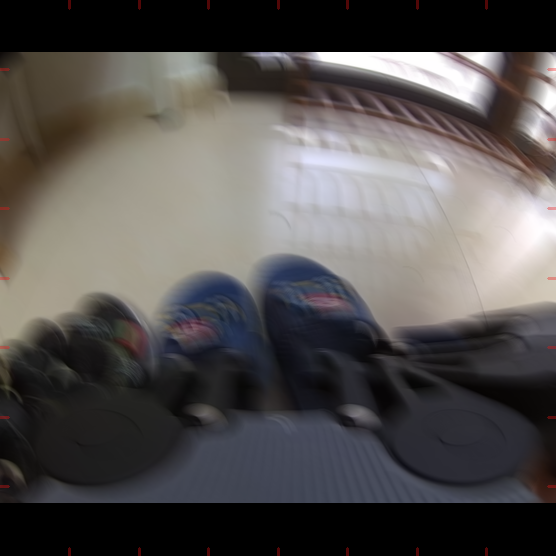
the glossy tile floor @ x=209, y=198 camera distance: 331 millimetres
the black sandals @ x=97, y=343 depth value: 156 millimetres
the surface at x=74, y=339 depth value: 152 millimetres
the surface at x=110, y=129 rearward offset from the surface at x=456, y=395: 472 millimetres
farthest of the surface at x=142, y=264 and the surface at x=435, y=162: the surface at x=435, y=162
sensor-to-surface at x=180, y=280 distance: 255 millimetres
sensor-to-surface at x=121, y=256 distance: 270 millimetres
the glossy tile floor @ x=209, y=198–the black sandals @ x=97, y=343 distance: 239 millimetres
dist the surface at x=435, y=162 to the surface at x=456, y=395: 552 millimetres
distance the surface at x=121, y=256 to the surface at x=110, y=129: 575 millimetres
